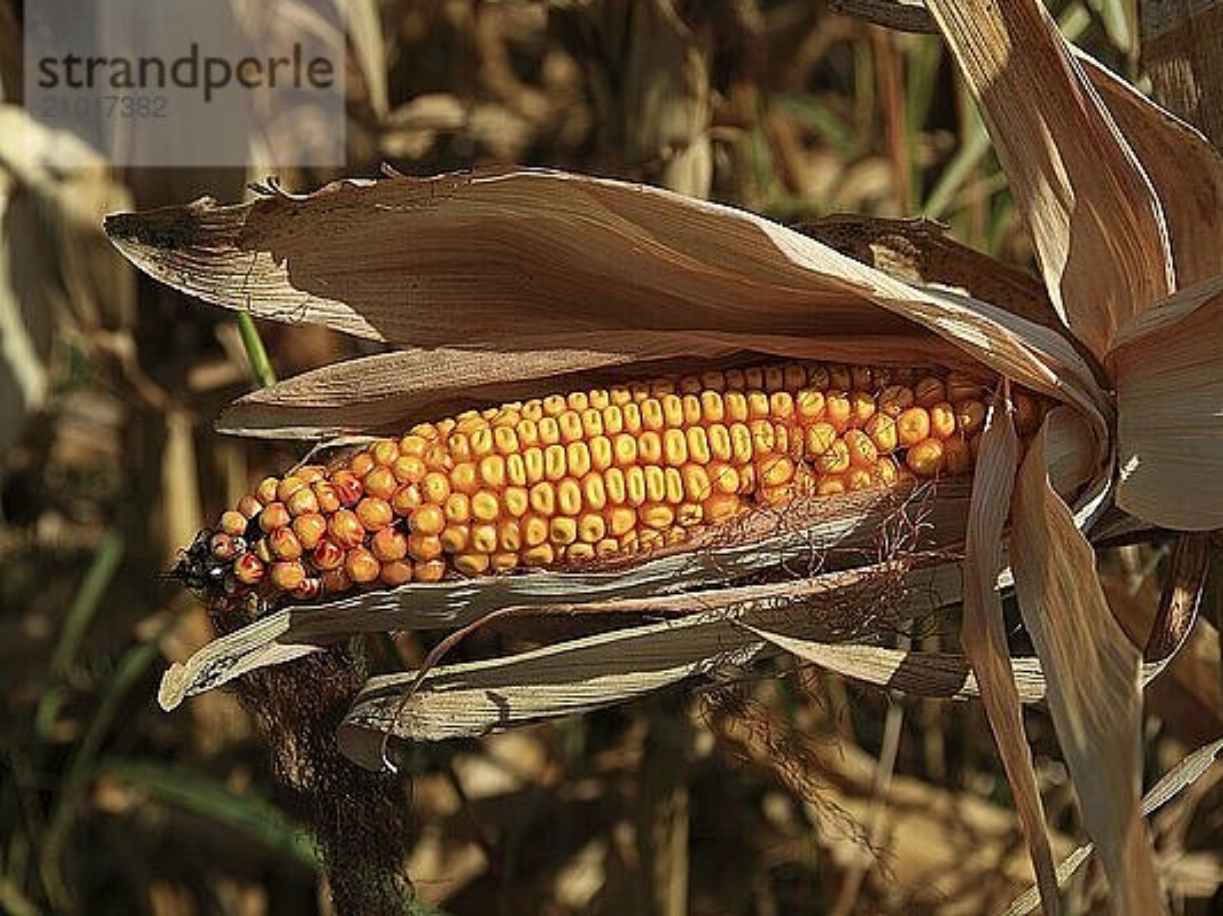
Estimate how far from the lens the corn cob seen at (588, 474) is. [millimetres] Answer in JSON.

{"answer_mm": 486}

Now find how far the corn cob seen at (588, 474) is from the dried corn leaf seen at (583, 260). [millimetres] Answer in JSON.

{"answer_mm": 49}

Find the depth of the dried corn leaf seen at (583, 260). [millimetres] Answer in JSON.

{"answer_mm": 507}

